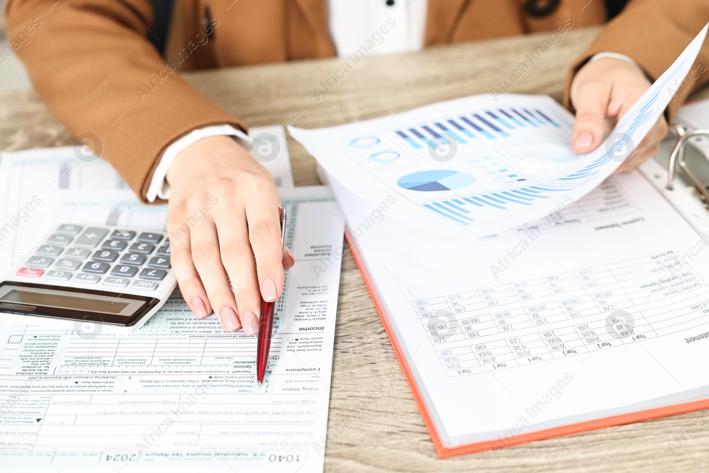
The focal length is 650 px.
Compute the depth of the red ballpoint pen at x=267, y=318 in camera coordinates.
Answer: about 0.385 m
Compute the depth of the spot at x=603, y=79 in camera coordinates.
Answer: about 0.510 m
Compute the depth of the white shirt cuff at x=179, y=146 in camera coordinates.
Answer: about 0.493 m
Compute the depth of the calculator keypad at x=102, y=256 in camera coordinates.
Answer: about 0.438 m
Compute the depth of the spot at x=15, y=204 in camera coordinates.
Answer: about 0.506 m
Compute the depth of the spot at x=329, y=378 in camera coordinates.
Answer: about 0.369 m
